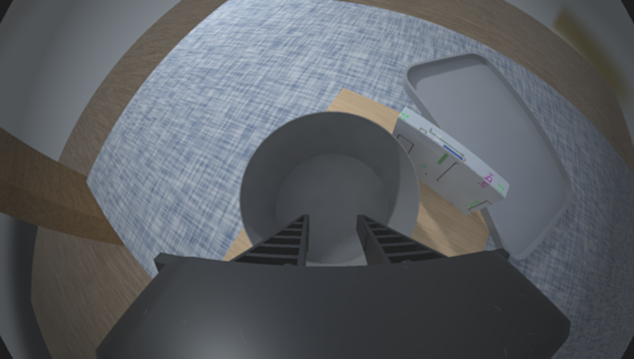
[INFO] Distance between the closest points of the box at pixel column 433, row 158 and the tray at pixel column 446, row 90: 0.9cm
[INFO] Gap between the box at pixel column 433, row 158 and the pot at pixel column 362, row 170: 1.2cm
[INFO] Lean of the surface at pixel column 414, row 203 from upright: 9°
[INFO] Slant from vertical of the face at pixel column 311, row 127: 10°
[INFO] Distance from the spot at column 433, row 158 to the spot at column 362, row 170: 8.1cm
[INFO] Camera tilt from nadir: 21°
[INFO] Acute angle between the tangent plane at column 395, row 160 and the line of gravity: 11°
